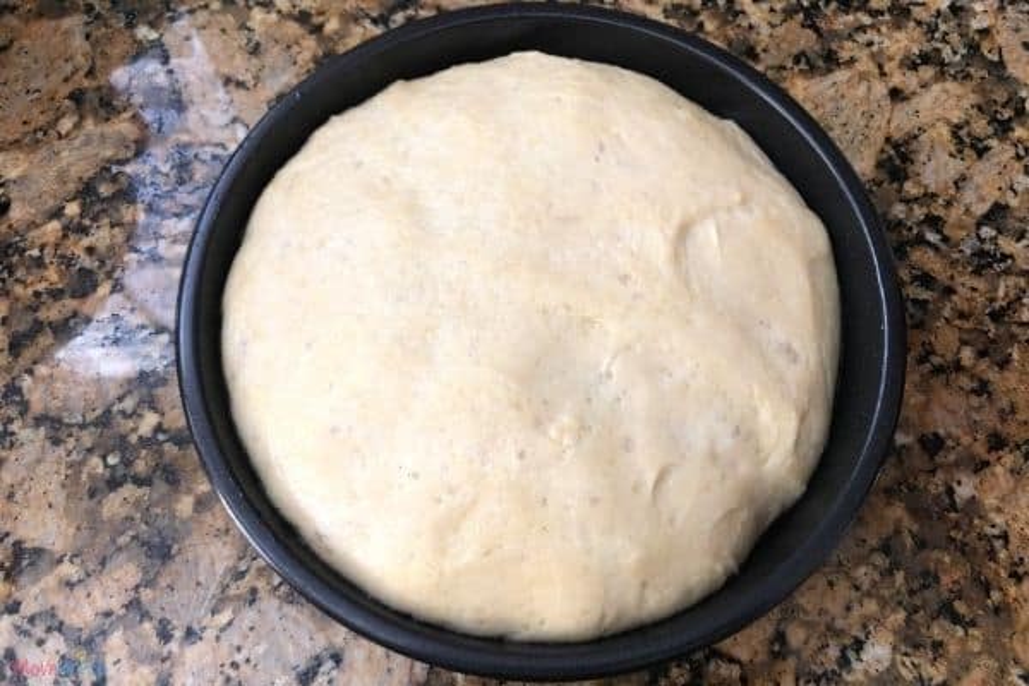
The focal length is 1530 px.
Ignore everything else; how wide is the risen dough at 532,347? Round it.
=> approx. 20 centimetres
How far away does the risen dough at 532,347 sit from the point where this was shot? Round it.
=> approx. 50 centimetres
